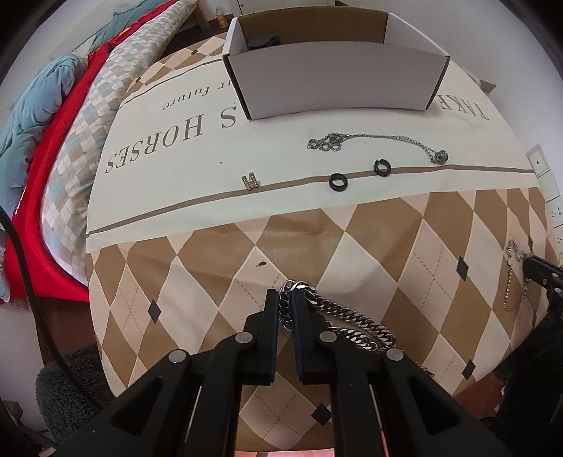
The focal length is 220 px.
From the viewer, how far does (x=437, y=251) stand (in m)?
0.12

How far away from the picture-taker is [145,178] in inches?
6.75

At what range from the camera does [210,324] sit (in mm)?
132

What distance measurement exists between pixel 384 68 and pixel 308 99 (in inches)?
2.71

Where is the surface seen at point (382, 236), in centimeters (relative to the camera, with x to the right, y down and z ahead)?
(6.5, -0.2, 13.2)

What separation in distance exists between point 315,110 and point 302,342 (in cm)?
17.6

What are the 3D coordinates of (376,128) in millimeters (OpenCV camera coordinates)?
(78, -93, 152)

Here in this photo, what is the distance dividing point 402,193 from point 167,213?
18.2 cm

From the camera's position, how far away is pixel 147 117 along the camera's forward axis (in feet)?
0.66

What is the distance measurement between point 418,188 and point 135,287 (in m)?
0.24

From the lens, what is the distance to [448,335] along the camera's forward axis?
0.357 feet

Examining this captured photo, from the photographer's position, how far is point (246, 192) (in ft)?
0.50

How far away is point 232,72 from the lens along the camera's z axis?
0.381 feet

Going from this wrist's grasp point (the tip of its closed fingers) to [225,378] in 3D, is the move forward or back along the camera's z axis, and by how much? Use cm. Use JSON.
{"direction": "back", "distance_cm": 7.6}

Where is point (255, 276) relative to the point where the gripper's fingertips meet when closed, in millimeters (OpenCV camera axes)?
(-17, -10, 6)

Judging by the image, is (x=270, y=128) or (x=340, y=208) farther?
(x=270, y=128)

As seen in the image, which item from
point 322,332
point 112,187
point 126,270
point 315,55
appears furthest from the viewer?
point 112,187

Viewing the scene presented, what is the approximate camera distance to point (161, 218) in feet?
0.52

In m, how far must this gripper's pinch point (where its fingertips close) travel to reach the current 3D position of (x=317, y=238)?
0.04

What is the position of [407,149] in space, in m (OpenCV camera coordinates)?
(0.102, -0.073, 0.144)

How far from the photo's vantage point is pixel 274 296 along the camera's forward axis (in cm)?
11.2

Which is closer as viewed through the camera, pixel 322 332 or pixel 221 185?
pixel 322 332

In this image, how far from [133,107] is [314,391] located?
39.1 centimetres

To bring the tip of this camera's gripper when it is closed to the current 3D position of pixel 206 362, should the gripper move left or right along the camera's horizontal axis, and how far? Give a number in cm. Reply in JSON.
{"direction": "left", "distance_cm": 2.8}

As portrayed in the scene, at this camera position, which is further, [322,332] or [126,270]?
[126,270]

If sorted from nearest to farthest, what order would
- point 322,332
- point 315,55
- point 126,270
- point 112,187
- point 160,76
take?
point 322,332 → point 315,55 → point 126,270 → point 112,187 → point 160,76

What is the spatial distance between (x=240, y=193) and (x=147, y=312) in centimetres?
12.1
